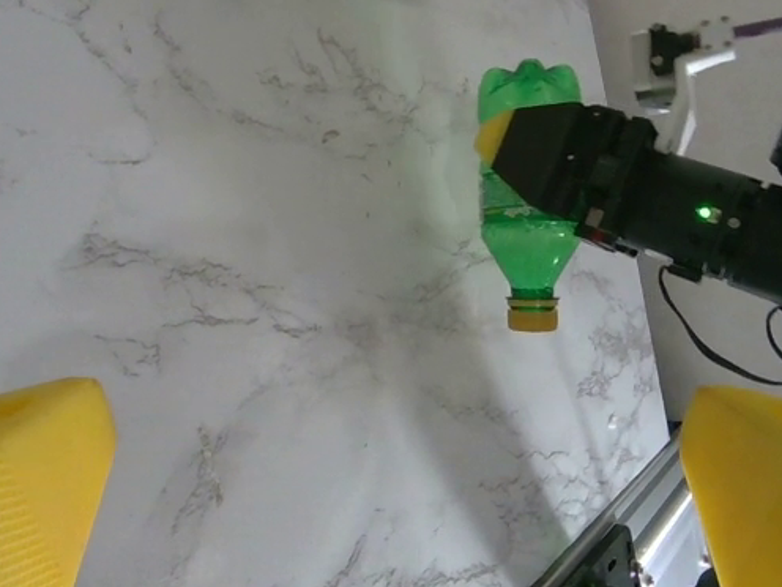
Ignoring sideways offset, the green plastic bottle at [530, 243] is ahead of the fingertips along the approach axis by 23.8 centimeters.
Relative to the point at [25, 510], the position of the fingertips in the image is higher.
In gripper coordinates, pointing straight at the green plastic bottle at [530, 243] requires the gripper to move down.
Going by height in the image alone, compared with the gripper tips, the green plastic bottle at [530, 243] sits higher.
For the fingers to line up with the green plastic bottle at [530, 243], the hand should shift 7.6 centimeters right.
